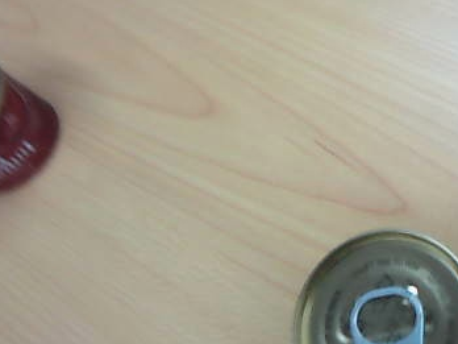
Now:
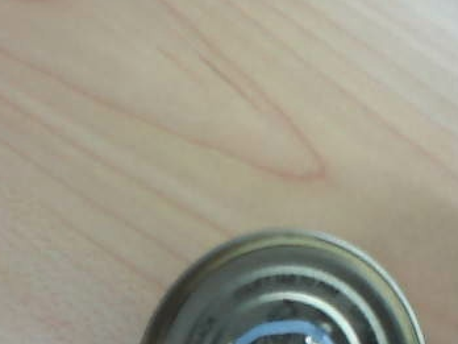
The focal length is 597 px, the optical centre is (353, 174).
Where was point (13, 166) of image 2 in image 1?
[192, 226]
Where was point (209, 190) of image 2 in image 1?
[326, 228]
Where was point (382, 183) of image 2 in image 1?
[447, 211]
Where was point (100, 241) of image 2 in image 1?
[254, 270]
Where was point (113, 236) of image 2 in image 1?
[262, 265]
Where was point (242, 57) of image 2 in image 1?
[342, 137]
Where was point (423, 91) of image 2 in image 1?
out of view
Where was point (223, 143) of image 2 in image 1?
[333, 195]
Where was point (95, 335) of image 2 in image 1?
[254, 334]
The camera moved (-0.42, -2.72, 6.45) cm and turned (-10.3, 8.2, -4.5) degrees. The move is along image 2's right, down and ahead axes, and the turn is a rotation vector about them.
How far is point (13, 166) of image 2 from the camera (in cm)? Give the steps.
Same point in image 1: (192, 226)
Lens distortion: small
Corrected for the turn = (192, 226) rotated by (10.3, -8.2, 4.5) degrees = (96, 101)
Parallax in x = 96 - 13 = 83 px
Pixels from centre = 96 - 353 = -257 px
Depth = (focal length · move right - pixels from centre · move ahead) / parallax = (597 · (-0.42) - (-257) · 6.45) / 83 = (-250.74 - (-1657.65)) / 83 = 1406.91 / 83 = 17.0 cm
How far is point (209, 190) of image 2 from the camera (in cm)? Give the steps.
Same point in image 1: (326, 228)
Lens distortion: small
Corrected for the turn = (326, 228) rotated by (10.3, -8.2, 4.5) degrees = (239, 115)
Parallax in y = 115 - 190 = -75 px
Pixels from centre = 115 - 174 = -59 px
Depth = (focal length · move down - pixels from centre · move ahead) / parallax = (597 · (-2.72) - (-59) · 6.45) / (-75) = (-1623.84 - (-380.55)) / (-75) = -1243.29 / (-75) = 16.6 cm
